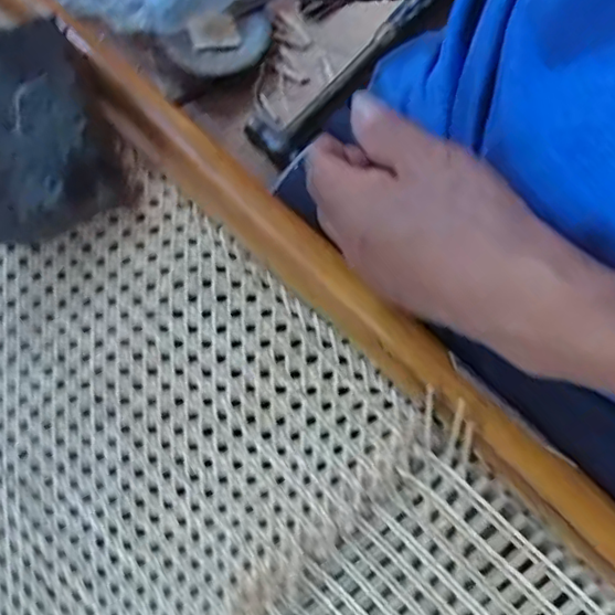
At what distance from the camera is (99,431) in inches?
15.86

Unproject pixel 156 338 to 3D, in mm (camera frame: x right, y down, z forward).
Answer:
(-97, 20, 400)

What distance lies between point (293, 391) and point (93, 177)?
177 millimetres

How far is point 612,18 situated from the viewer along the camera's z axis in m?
0.249

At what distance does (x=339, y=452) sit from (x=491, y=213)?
0.188 m

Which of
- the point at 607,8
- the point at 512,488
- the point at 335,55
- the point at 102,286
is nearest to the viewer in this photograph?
the point at 607,8

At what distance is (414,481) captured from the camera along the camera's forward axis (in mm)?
373

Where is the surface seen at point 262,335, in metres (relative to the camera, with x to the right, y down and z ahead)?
(-0.029, 0.017, 0.392)

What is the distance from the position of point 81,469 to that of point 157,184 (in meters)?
0.192

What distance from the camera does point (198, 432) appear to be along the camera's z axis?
394mm

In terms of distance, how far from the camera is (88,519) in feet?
1.319

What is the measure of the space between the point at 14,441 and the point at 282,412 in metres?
0.183

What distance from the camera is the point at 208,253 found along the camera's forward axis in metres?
0.400

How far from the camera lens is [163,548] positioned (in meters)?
0.394

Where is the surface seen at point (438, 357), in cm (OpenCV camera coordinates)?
(7.5, 2.9, 37.8)

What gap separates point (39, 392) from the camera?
409 mm

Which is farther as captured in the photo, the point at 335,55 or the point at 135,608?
the point at 335,55

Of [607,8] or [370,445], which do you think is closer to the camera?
[607,8]

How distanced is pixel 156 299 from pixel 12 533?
0.610 ft

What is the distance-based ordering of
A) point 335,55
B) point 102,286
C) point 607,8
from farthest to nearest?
point 335,55 > point 102,286 > point 607,8

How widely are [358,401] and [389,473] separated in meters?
0.045

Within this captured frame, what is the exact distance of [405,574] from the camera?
0.373 m

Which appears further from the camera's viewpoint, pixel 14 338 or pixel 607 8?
pixel 14 338
